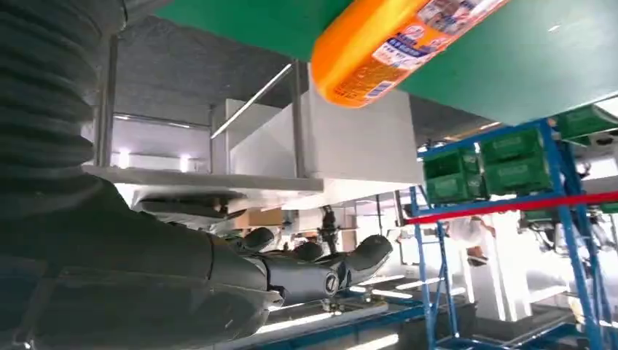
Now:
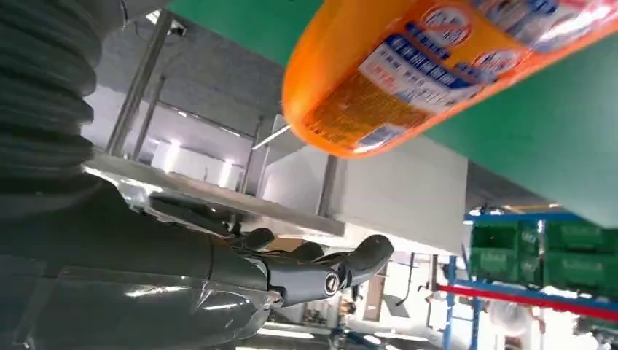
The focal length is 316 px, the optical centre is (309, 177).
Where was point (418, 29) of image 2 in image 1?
[402, 34]
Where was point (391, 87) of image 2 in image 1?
[389, 61]
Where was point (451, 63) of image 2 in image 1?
[417, 46]
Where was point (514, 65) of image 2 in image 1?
[444, 42]
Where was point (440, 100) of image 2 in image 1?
[412, 63]
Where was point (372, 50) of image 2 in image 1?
[379, 46]
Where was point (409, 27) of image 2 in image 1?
[398, 34]
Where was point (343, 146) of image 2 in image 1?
[357, 100]
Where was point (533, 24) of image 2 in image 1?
[450, 26]
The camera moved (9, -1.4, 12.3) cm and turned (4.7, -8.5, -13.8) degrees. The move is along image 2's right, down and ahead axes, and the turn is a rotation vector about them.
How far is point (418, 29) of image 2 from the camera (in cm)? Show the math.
Match in image 1: (402, 34)
Lens distortion: small
Without the rotation = (402, 34) rotated by (-4.7, 8.5, 13.8) degrees = (482, 88)
Parallax in x = 482 - 418 = 64 px
Pixels from centre = 482 - 309 = 173 px
Depth = (focal length × move right - pixels from centre × move ahead) / parallax = (316 × 9 - 173 × 12.3) / 64 = (2844 - 2127.9) / 64 = 716.1 / 64 = 11.2 cm
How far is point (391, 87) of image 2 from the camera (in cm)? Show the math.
Match in image 1: (389, 61)
Lens distortion: small
Without the rotation = (389, 61) rotated by (-4.7, 8.5, 13.8) degrees = (462, 112)
Parallax in x = 462 - 391 = 71 px
Pixels from centre = 462 - 309 = 153 px
Depth = (focal length × move right - pixels from centre × move ahead) / parallax = (316 × 9 - 153 × 12.3) / 71 = (2844 - 1881.9) / 71 = 962.1 / 71 = 13.6 cm
